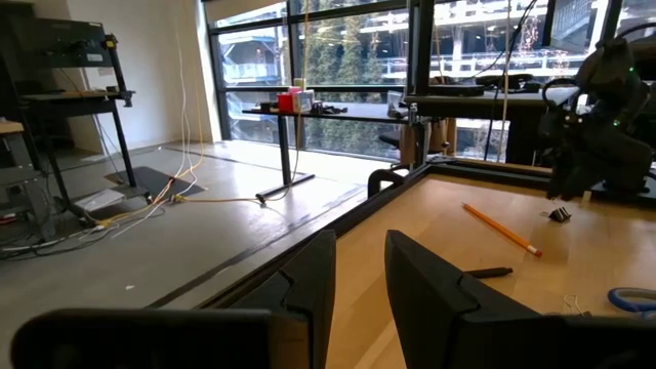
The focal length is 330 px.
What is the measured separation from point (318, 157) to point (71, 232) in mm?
2695

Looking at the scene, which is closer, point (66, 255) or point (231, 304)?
point (231, 304)

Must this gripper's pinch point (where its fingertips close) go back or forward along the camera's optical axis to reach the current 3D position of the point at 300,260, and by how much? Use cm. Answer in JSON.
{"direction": "back", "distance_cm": 2.9}

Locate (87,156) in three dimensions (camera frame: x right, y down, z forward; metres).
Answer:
(-3.262, -0.428, 4.406)

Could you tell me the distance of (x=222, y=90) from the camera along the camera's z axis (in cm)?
505.2

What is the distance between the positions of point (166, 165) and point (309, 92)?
2.54 m

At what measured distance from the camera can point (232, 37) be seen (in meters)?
4.67

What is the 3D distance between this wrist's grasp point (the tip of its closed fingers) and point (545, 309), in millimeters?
338

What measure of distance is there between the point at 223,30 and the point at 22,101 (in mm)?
3022

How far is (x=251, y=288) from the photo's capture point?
38.0 cm

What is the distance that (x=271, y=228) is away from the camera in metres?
2.53

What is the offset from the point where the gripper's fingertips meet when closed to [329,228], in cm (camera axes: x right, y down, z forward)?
(-1.2, 4.2, 39.8)

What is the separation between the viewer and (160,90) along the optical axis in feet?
15.47

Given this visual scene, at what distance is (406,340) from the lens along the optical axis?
0.08m

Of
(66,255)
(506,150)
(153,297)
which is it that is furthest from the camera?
(66,255)

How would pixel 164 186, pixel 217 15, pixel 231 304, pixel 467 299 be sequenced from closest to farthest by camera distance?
pixel 467 299
pixel 231 304
pixel 164 186
pixel 217 15

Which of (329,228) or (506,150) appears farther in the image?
(506,150)

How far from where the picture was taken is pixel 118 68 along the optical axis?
100.89 inches

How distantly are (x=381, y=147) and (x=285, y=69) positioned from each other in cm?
167.2

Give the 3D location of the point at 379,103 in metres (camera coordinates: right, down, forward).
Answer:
(0.538, -0.938, 3.657)

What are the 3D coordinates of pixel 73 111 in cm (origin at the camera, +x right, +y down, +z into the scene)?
(-196.7, -58.8, 250.6)

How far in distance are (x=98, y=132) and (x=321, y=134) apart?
9.509ft

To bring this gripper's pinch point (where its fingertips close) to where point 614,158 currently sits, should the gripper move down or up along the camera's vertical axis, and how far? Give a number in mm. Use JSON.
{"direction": "up", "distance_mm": 62}

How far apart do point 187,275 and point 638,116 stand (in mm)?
2076

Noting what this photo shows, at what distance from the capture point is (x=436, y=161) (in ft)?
2.78

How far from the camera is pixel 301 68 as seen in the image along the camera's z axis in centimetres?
414.3

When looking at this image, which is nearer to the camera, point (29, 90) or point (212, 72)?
point (29, 90)
